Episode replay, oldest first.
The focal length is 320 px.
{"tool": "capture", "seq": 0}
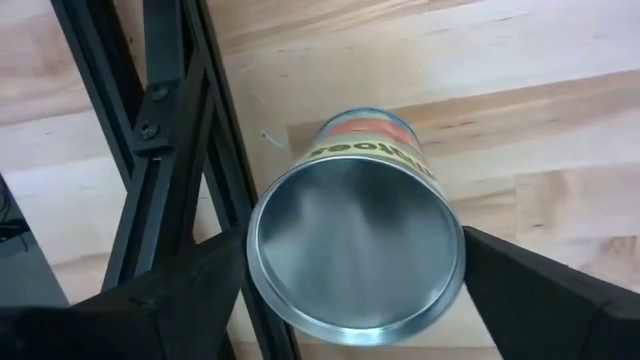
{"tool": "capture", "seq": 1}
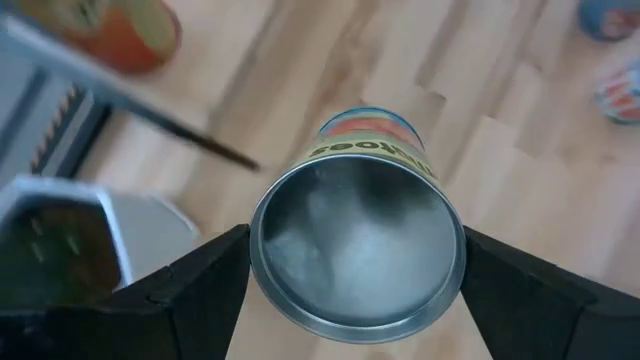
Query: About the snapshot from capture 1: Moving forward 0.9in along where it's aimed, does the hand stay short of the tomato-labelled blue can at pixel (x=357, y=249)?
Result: nope
